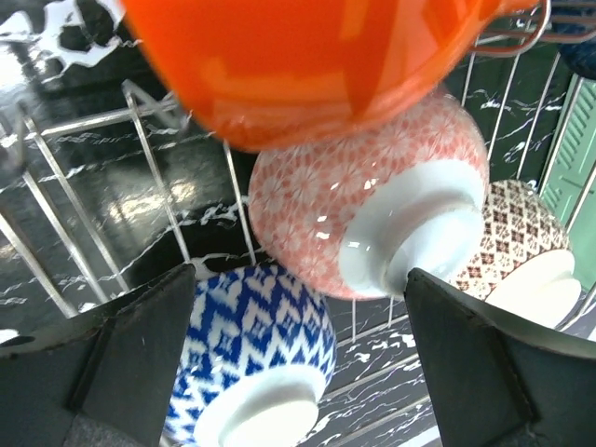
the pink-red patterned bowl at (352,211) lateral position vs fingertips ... right: 2.0 cm
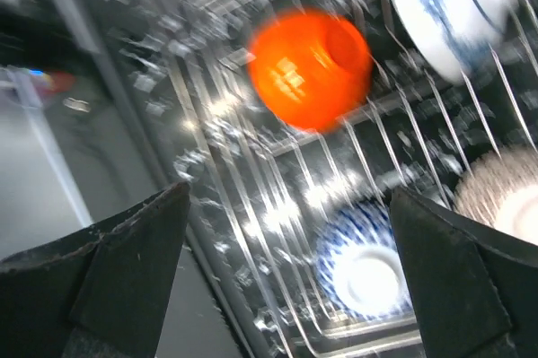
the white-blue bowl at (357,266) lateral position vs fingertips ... right: 6.1 cm
